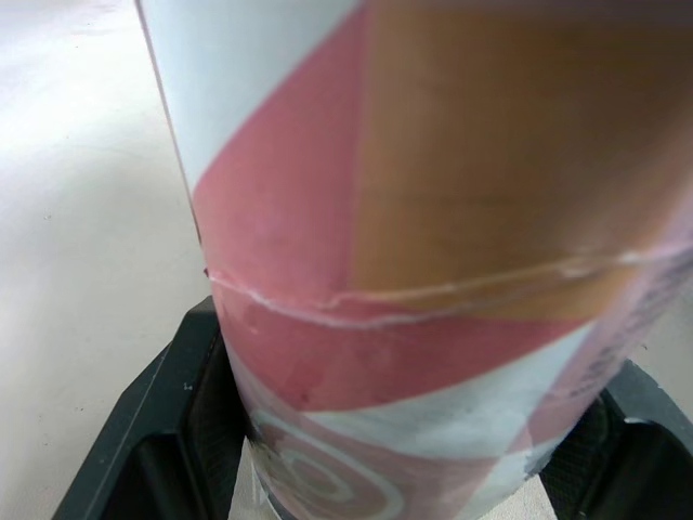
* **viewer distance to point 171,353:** 0.066 m.
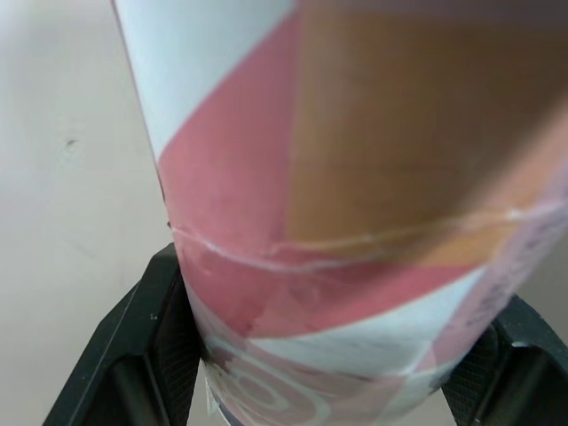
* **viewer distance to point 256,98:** 0.046 m.
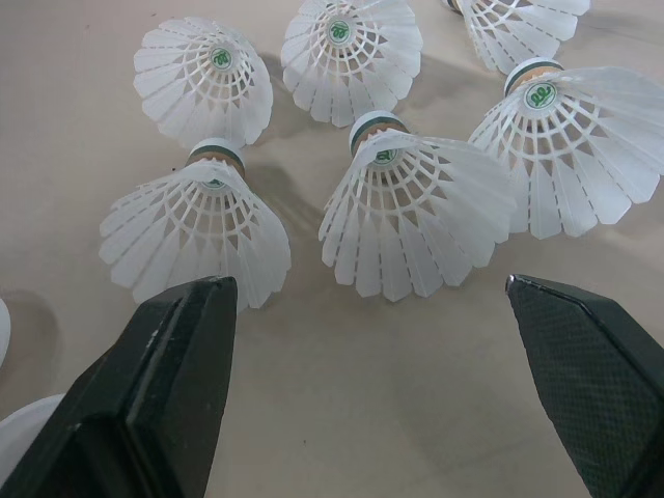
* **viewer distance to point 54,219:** 0.194 m.
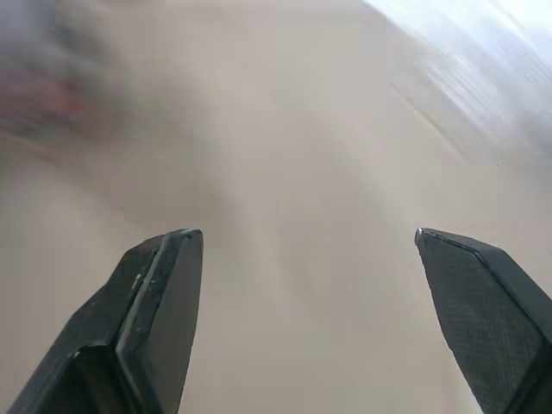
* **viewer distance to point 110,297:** 0.062 m.
